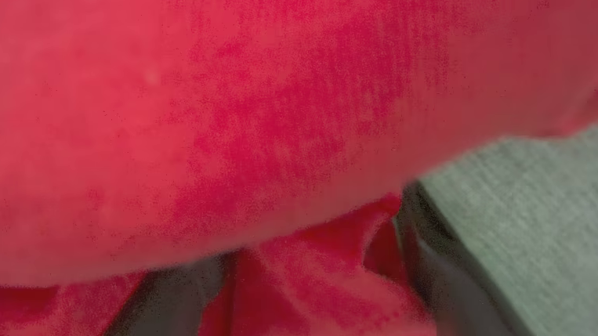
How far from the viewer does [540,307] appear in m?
0.09

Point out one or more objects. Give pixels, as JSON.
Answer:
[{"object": "garment", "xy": [201, 41]}]

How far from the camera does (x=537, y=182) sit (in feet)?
0.28

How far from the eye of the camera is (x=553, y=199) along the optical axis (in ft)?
0.28

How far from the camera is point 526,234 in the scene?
8.8 cm
